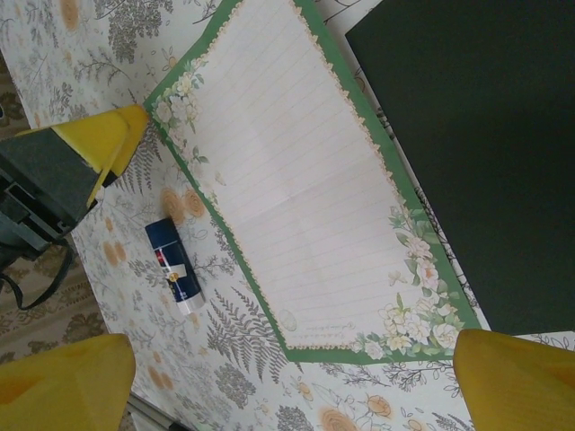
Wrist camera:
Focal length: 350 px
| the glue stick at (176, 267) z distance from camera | 34.5 centimeters |
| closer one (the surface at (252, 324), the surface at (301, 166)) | the surface at (301, 166) |
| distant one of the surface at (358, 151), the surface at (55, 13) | the surface at (55, 13) |
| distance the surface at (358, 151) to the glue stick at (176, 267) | 22.7 centimeters |
